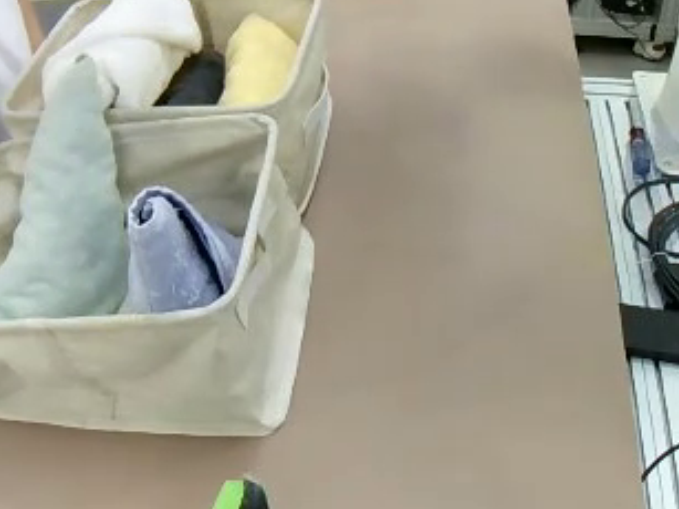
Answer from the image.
Estimate how far from the lens the table at pixel 452,295 is. No need to be exact.

67 cm

Estimate how far from the lens the spot at pixel 308,315 is. No need to be exact.

67 cm

Estimate how far from the lens the spot at pixel 585,284 is. No need to be exact.

67 cm

Estimate how far from the lens the spot at pixel 127,432 is. No need to be exact.

60 cm

Estimate how far from the lens the spot at pixel 432,158 is. No need to be exact.

80 cm

Estimate how far from the lens the spot at pixel 439,209 is. No need to be exact.

75 cm

what is distance of the spot at pixel 576,364 to the camera
No need to be exact.

61 cm

